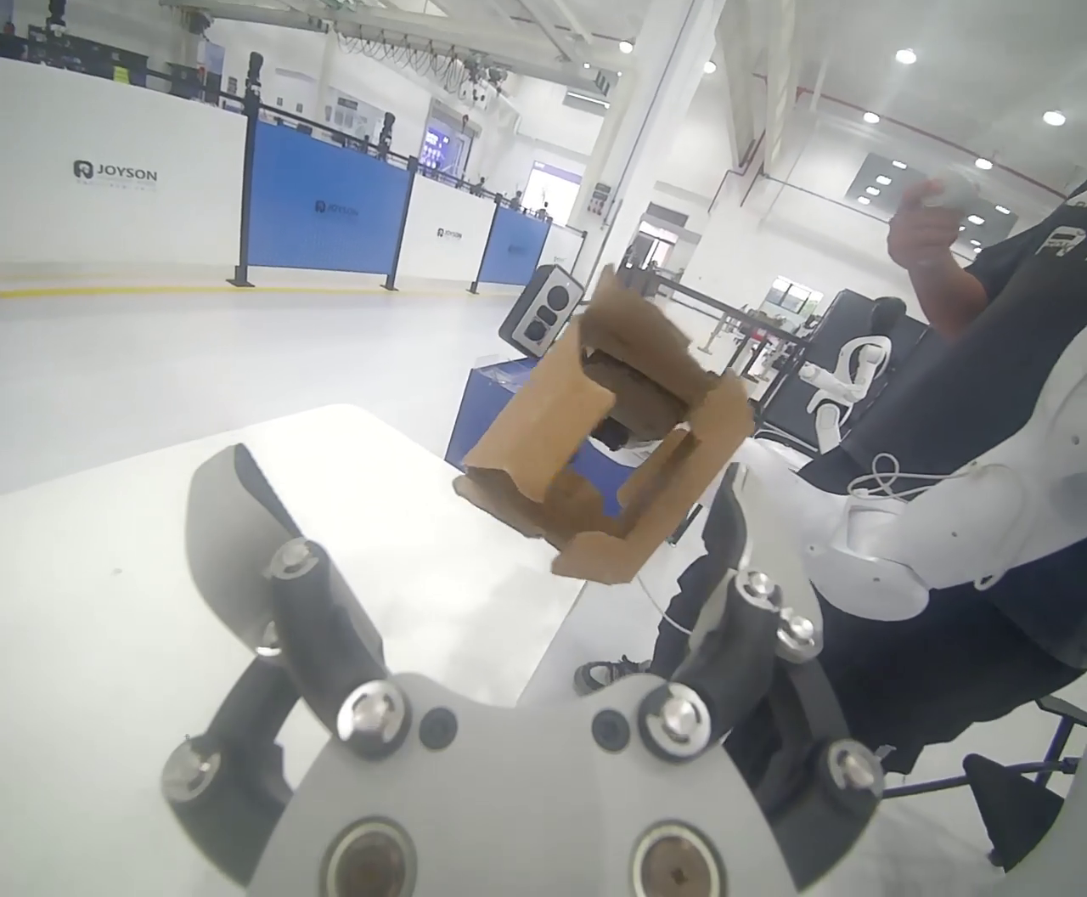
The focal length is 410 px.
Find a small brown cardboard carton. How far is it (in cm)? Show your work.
Location: (621, 363)
Edge pixels: (533, 536), (687, 340)
Size in the image = √((687 − 533)² + (536 − 340)²) = 249 px
True size ≈ 8.9 cm
Depth = focal length × true size / size in the image = 410 × 8.9 / 249 = 14.7 cm
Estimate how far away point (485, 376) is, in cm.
81.3
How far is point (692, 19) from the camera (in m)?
4.538
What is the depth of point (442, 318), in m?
3.947
